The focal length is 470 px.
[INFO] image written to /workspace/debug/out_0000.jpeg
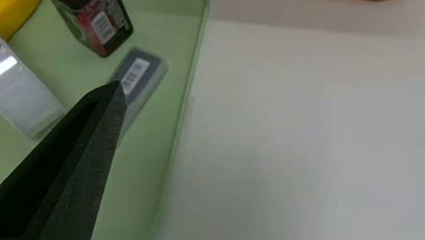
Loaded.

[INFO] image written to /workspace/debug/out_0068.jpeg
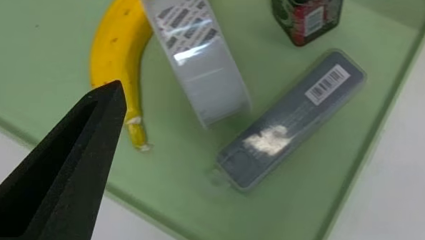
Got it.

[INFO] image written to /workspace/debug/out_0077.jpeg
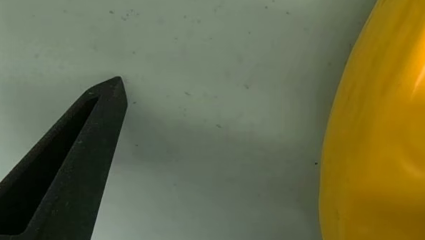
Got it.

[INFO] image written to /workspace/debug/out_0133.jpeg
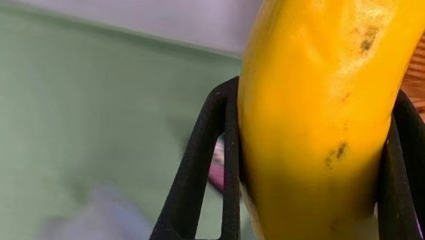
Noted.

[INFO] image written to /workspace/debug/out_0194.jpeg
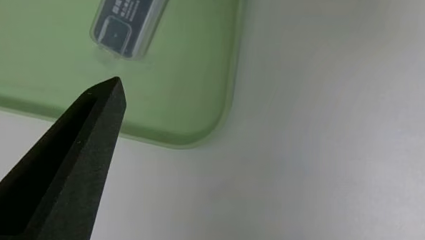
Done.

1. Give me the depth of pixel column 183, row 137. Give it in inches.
12.0 inches
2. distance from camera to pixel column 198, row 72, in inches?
11.6 inches
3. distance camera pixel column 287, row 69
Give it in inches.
10.9 inches
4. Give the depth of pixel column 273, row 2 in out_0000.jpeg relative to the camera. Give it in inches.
17.4 inches
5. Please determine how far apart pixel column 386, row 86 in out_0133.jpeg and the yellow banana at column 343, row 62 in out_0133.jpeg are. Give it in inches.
0.4 inches
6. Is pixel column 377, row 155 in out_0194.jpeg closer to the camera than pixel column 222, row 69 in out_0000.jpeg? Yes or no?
yes
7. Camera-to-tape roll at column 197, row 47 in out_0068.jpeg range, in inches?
10.7 inches
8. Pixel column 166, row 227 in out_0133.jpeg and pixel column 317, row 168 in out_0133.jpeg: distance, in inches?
1.2 inches
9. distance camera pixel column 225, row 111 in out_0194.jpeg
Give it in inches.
11.5 inches
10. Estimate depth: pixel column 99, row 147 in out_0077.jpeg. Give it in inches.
4.0 inches
